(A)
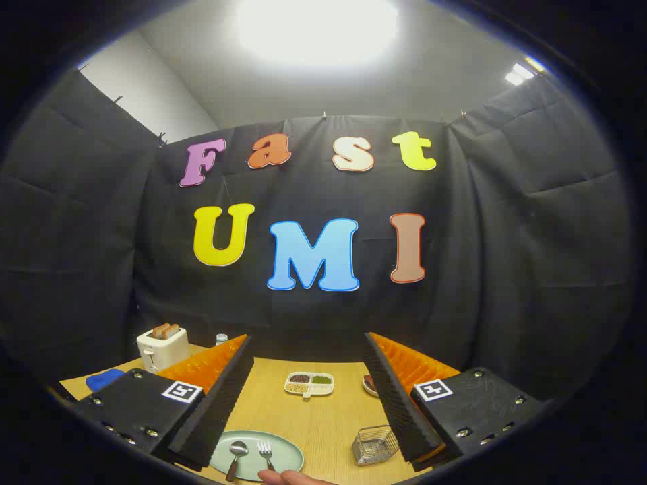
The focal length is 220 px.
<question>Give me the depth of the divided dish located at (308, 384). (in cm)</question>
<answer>50.8 centimetres</answer>
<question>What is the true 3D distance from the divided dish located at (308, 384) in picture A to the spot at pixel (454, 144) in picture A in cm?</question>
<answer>116.1 centimetres</answer>
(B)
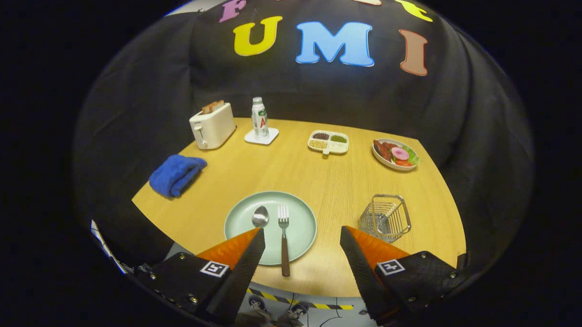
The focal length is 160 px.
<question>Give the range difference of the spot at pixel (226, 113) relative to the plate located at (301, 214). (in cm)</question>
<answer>30.5 centimetres</answer>
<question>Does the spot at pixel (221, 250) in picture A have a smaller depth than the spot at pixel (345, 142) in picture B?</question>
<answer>no</answer>
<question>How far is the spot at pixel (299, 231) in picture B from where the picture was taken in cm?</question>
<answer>30.3 centimetres</answer>
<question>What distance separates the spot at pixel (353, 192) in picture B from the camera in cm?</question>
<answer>38.6 centimetres</answer>
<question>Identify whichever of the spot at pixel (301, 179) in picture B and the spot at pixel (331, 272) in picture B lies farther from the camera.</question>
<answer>the spot at pixel (301, 179) in picture B</answer>
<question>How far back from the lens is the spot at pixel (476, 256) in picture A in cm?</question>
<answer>68.7 centimetres</answer>
